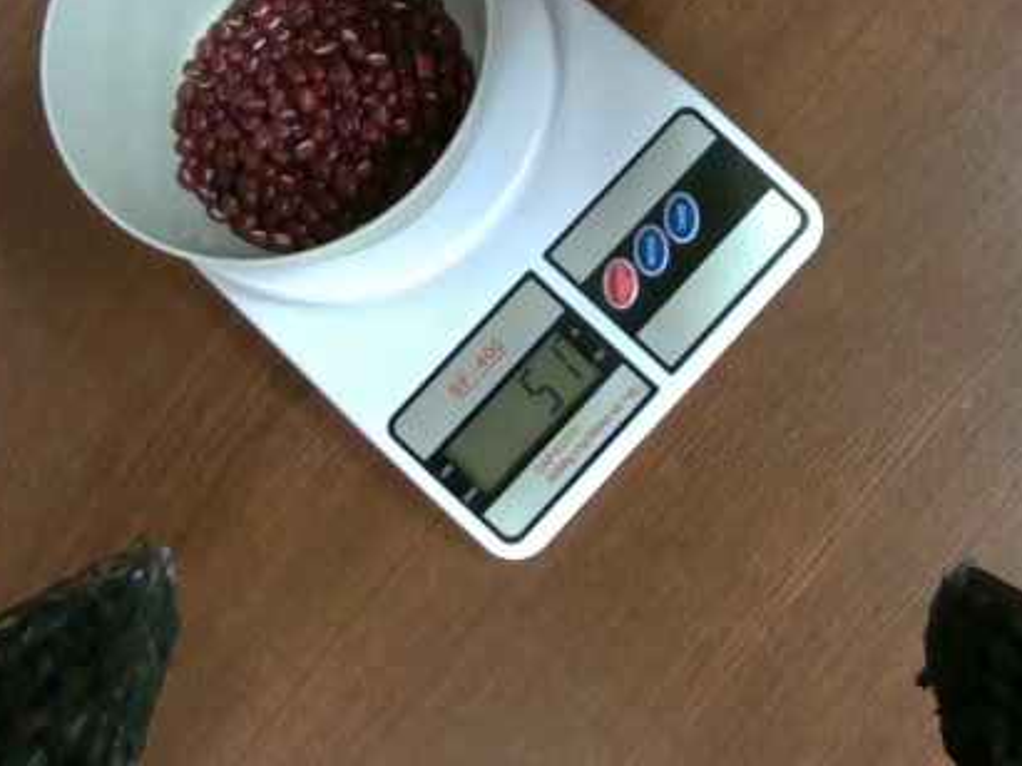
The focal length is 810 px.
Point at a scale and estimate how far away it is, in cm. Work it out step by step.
Pixel: (506, 339)
Edge pixels: (334, 403), (645, 53)
Size in pixels = sqrt((645 - 334)^2 + (403 - 53)^2) = 468 px
Actual size ≈ 15.0 cm
Depth = focal length * actual size / size in pixels = 810 * 15.0 / 468 = 26.0 cm
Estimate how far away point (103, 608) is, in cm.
8.0
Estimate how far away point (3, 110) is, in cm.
30.5
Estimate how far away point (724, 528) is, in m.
0.262
